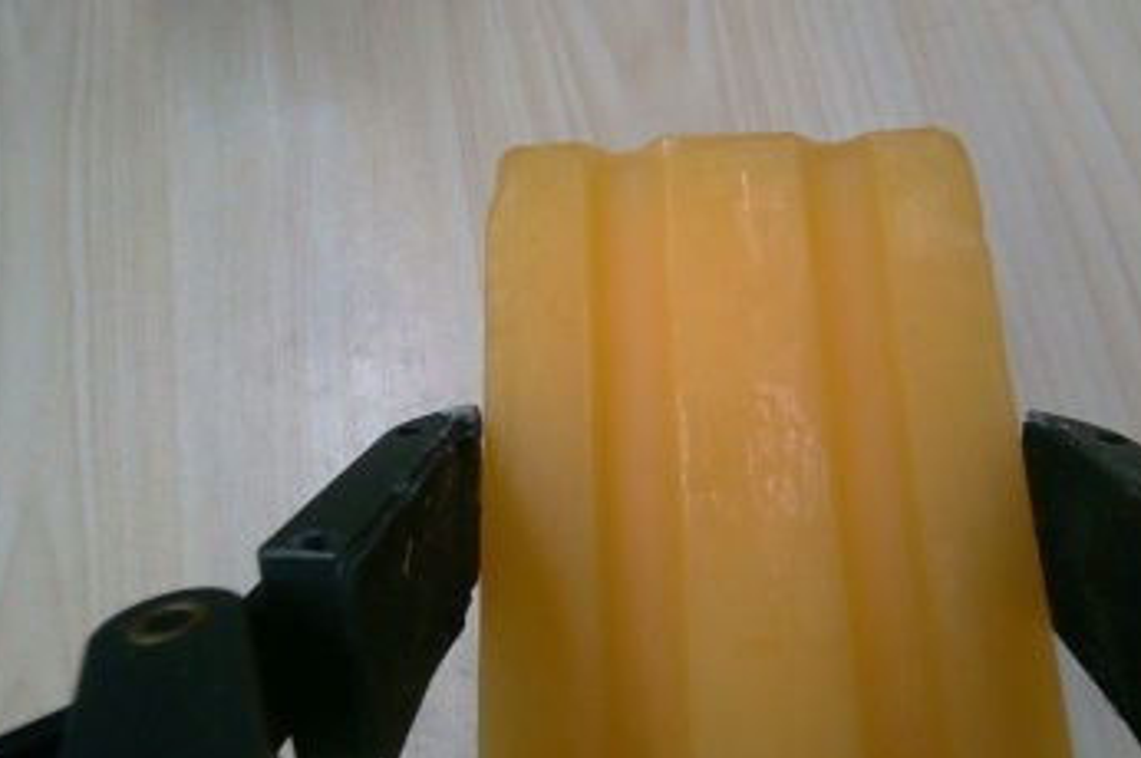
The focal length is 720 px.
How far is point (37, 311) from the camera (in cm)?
19.4
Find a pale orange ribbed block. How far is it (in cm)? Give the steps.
Pixel: (766, 617)
Edges: (486, 461), (1020, 461)
Size in pixels = 1020 − 486 = 534 px
True size ≈ 6.1 cm
Distance from the camera = focal length × true size / size in pixels = 720 × 6.1 / 534 = 8.2 cm
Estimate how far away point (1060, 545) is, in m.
0.084
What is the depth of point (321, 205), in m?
0.201
